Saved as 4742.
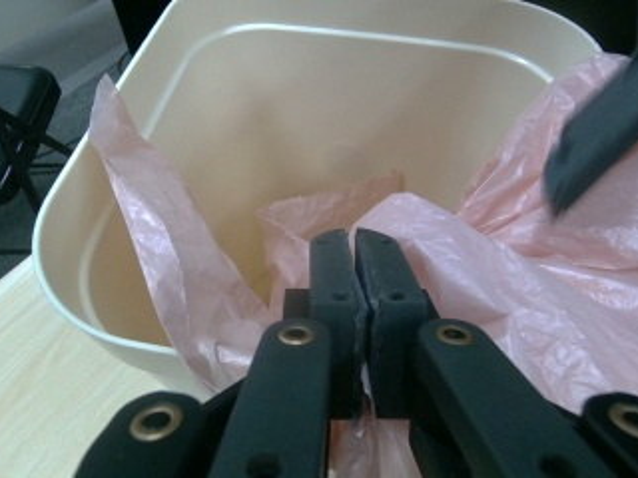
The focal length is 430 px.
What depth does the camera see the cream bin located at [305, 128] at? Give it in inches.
approximately 9.6 in
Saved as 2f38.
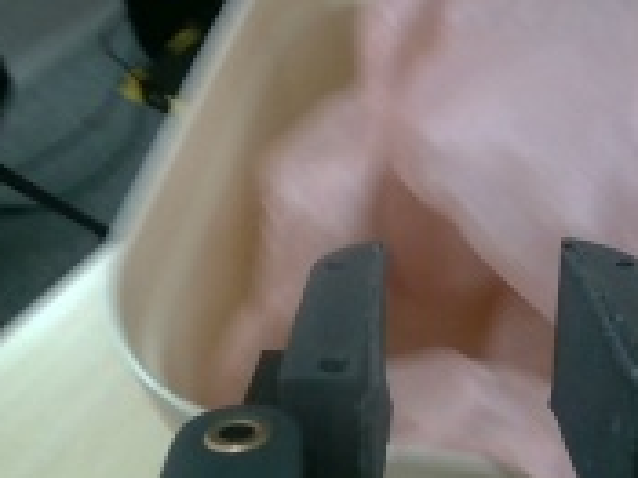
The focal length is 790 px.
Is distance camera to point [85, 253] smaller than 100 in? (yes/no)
yes
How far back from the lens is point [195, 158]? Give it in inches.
approximately 7.4 in
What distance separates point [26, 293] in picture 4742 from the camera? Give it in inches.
approximately 16.3 in
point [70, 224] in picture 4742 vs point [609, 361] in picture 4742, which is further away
point [70, 224] in picture 4742
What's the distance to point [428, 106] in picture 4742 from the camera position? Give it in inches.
approximately 8.7 in
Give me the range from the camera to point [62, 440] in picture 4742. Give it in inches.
approximately 13.5 in
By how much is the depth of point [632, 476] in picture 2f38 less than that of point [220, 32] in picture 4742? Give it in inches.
4.8 in
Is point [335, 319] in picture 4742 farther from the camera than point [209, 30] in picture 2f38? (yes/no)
no
